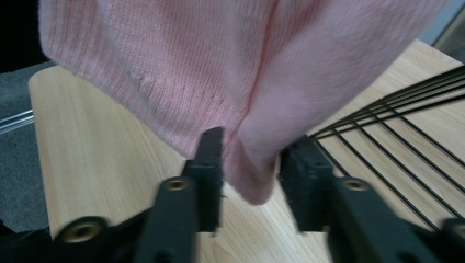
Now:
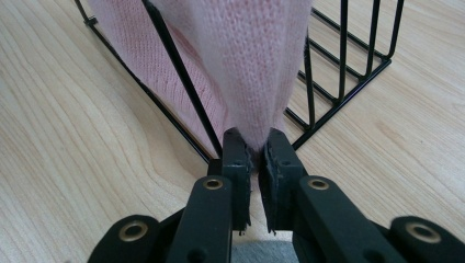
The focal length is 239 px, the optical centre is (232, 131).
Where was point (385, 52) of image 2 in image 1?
out of view
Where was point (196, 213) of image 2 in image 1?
on the gripper
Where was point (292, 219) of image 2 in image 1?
on the gripper
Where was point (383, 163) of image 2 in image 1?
out of view
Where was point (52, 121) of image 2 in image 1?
[284, 226]
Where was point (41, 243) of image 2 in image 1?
out of view
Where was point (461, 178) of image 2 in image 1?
out of view
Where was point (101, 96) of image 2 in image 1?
hidden
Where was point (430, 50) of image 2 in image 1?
out of view
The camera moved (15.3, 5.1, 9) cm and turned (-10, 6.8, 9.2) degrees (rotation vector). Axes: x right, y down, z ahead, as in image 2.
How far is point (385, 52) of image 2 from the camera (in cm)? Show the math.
In image 1: out of view, so can't triangulate
Estimated depth ~ 19.2 cm
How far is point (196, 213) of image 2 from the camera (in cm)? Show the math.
In image 1: it moves with the camera, so can't triangulate
Estimated depth ~ 5.6 cm
